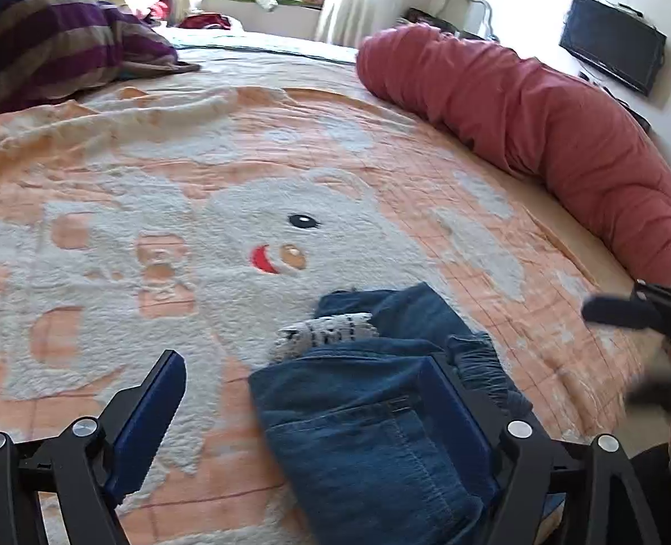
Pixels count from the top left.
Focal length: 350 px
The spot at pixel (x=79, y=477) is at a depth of 5 cm.
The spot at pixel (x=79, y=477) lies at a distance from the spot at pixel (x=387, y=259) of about 34 cm.
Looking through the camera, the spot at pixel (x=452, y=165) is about 65 cm away.
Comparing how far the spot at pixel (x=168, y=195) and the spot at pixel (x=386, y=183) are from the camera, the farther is the spot at pixel (x=386, y=183).
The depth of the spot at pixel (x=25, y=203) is 27 cm.
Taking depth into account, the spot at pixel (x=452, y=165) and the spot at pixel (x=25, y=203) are 70 cm apart.
